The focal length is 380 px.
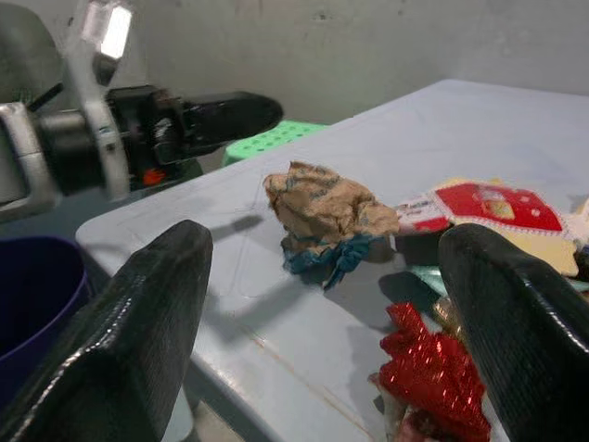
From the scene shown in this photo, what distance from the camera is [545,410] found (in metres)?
0.062

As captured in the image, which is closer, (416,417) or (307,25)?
(416,417)

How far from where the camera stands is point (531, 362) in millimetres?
64

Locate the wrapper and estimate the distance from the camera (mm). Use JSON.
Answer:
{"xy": [433, 378], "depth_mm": 157}

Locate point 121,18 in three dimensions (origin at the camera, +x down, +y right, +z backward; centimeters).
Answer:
(-11.1, -9.5, -20.5)

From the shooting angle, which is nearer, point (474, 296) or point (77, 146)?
point (474, 296)

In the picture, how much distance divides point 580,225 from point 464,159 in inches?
6.30

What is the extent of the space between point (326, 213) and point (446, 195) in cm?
11.1

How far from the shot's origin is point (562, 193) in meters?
0.356

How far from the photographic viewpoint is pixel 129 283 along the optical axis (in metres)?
0.066

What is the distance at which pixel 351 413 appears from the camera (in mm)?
183

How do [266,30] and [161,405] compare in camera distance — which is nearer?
[161,405]

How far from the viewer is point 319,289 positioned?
25.4 centimetres

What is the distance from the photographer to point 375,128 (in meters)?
0.530

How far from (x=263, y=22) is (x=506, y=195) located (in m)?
0.917

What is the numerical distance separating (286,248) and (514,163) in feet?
0.975

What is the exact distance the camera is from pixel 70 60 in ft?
0.624

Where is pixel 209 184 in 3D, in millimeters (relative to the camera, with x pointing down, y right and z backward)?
(-37, -89, -388)
